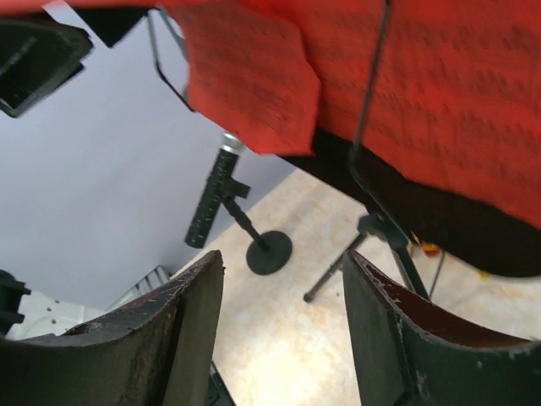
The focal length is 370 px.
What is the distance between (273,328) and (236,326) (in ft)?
0.28

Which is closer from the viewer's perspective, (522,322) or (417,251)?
(522,322)

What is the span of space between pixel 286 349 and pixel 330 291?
0.14 meters

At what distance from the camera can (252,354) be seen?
683mm

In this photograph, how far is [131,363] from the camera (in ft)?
0.21

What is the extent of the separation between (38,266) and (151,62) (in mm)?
489

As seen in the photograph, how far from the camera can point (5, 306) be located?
0.49m

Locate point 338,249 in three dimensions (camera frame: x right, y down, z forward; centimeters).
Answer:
(14.1, 9.5, 74.6)

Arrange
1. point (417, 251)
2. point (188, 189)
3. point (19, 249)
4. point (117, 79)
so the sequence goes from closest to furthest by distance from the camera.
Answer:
point (417, 251), point (117, 79), point (19, 249), point (188, 189)

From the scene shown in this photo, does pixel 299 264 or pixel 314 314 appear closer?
pixel 314 314

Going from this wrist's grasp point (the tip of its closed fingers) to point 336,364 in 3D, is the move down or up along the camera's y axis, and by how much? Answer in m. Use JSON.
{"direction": "down", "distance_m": 0.248}

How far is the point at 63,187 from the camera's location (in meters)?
0.75

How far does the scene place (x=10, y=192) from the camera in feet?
2.31

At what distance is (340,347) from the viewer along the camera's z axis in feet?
2.02

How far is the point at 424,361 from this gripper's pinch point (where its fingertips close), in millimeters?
93

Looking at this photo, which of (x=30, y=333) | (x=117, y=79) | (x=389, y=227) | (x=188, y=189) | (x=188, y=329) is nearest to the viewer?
(x=188, y=329)

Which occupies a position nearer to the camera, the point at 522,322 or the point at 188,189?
the point at 522,322

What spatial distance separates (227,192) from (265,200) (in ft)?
0.93

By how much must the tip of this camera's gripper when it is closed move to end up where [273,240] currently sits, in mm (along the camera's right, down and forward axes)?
(3, 63, 674)

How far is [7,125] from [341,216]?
2.128 ft

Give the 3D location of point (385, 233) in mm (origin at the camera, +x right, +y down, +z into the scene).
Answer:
(130, 35, 408)

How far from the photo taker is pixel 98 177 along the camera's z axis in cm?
77.7

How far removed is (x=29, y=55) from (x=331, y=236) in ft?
2.06

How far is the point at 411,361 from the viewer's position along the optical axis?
0.214ft

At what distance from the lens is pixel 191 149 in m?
0.85

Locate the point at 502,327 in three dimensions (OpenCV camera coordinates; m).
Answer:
(0.348, 0.187, 0.522)

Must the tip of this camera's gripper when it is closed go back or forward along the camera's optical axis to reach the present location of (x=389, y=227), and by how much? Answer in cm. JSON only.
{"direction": "forward", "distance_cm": 25.7}
